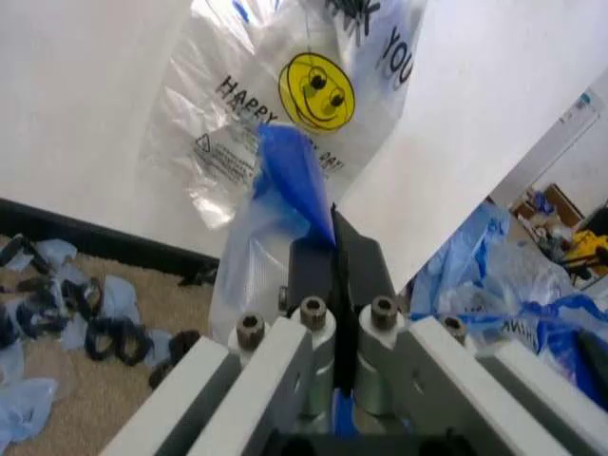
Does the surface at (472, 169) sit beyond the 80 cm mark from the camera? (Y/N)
N
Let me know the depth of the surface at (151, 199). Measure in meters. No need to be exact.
0.46 m
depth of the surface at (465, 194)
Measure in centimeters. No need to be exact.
67 cm
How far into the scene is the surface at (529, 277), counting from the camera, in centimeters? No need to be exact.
94 cm
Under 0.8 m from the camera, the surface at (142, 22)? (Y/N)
Y
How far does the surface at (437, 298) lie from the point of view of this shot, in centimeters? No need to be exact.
90 cm
